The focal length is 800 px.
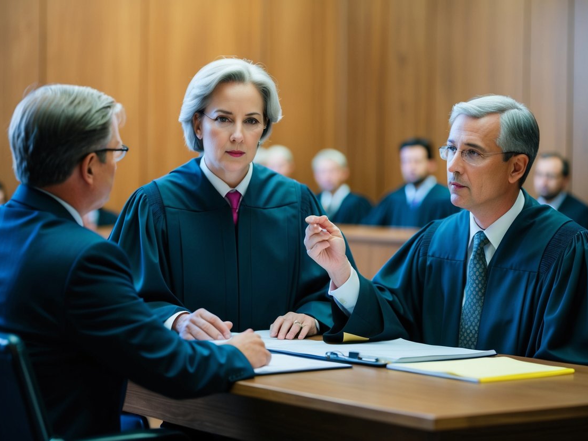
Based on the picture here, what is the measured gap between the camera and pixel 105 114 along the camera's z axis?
216 centimetres

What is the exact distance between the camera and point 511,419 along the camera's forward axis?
1877 millimetres

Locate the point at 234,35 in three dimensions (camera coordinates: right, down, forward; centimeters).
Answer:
(-84, -262, 1132)

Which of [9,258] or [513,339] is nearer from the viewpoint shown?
[9,258]

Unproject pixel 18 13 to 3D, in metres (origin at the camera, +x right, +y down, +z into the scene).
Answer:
(-3.17, -2.38, 9.14)

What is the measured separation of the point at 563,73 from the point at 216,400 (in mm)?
8850

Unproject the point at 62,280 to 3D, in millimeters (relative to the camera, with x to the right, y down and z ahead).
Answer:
(-578, 150, 1986)

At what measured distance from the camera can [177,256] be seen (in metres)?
3.18

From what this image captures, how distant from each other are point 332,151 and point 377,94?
4.72 ft

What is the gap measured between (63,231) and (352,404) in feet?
2.83

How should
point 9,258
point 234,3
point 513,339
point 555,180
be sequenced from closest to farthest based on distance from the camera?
1. point 9,258
2. point 513,339
3. point 555,180
4. point 234,3

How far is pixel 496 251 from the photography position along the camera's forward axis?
3.00 m

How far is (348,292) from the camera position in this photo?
9.61ft

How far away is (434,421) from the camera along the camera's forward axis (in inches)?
69.7

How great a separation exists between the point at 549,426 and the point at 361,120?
10845 millimetres

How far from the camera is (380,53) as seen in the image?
1234 cm

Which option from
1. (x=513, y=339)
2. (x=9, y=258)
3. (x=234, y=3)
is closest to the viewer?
(x=9, y=258)

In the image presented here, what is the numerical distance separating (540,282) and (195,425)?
1.32 meters

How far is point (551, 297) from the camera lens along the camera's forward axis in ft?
9.11

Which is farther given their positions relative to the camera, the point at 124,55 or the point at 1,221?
the point at 124,55

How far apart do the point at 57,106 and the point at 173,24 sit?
28.9ft

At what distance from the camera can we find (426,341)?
3141 millimetres

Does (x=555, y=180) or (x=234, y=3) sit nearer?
(x=555, y=180)
